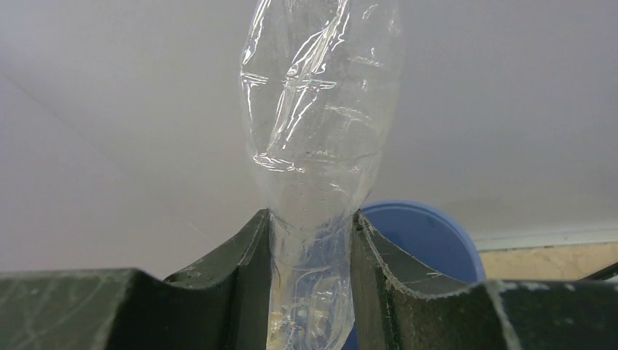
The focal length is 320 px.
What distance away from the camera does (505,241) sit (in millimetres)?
586

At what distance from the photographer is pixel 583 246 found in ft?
1.69

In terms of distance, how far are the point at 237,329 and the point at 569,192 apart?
0.59m

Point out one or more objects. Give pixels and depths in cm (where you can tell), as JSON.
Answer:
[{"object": "bin", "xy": [419, 237], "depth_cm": 44.9}, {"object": "bottle", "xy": [321, 138]}]

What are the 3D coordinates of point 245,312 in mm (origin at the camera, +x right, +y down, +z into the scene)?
(-16, 31, 74)

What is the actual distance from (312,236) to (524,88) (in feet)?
1.27

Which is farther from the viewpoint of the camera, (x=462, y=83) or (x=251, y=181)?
(x=251, y=181)

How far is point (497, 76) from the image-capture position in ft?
1.26

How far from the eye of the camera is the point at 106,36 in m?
0.49

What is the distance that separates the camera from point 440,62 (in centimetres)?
39.1

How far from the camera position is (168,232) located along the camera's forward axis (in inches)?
32.77

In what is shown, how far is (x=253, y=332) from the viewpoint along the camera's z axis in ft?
0.26

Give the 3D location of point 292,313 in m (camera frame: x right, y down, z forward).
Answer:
(-0.010, 0.058, 0.137)

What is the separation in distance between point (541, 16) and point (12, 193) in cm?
87.4

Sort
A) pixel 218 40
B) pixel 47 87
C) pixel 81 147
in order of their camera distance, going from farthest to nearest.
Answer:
pixel 81 147, pixel 47 87, pixel 218 40

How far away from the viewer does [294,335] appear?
13.8 centimetres

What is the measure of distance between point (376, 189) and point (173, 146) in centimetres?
41.9

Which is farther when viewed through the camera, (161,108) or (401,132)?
(161,108)
